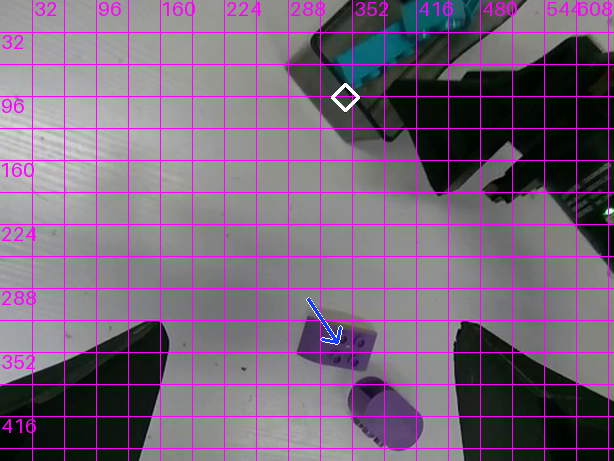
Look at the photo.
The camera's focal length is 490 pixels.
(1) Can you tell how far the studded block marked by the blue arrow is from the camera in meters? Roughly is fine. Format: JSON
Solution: {"answer_m": 0.37}
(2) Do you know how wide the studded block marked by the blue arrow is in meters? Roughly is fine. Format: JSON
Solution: {"answer_m": 0.03}
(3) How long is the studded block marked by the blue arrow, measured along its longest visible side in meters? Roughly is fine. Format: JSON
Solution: {"answer_m": 0.06}
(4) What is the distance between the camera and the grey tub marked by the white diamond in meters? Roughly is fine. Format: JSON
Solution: {"answer_m": 0.30}
